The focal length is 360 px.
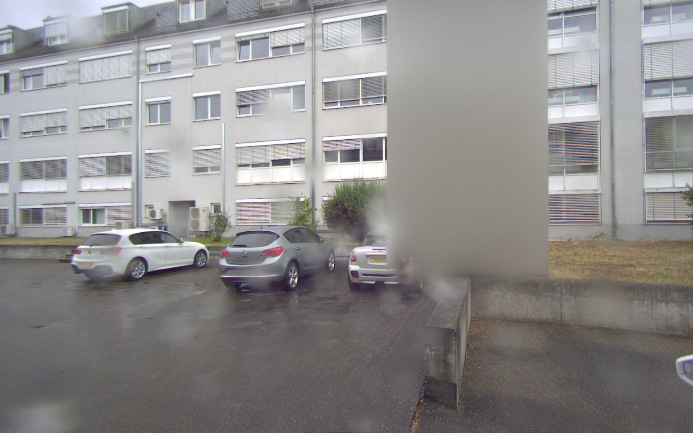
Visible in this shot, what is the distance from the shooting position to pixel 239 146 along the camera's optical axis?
20.3m

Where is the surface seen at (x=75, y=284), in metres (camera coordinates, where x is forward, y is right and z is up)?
(9.36, -7.19, -1.66)

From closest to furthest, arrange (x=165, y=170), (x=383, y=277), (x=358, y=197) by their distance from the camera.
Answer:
(x=383, y=277), (x=358, y=197), (x=165, y=170)

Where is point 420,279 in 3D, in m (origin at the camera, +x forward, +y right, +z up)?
(7.78, 1.56, -1.28)

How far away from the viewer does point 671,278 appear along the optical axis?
17.9 ft

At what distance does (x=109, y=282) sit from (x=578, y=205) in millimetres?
18001

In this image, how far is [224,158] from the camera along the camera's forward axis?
20.4 metres

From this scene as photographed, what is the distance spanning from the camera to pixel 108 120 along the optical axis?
2610cm

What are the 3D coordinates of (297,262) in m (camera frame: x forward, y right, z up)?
(8.85, -1.28, -1.04)

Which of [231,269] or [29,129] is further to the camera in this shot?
[29,129]

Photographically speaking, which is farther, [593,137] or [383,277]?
[593,137]

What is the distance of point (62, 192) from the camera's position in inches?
923

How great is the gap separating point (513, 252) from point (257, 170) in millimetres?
14795

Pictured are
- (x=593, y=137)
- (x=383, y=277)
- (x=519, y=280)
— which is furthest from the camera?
(x=593, y=137)

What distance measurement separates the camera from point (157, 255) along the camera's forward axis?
11.1 m

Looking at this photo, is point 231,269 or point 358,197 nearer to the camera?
point 231,269

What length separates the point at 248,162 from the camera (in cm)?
2019

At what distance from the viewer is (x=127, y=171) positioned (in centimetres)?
2217

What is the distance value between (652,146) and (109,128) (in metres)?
29.2

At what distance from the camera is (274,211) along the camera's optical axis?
20343mm

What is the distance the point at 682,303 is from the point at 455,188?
505 inches

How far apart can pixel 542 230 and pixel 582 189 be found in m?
2.35

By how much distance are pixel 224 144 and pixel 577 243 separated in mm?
17741
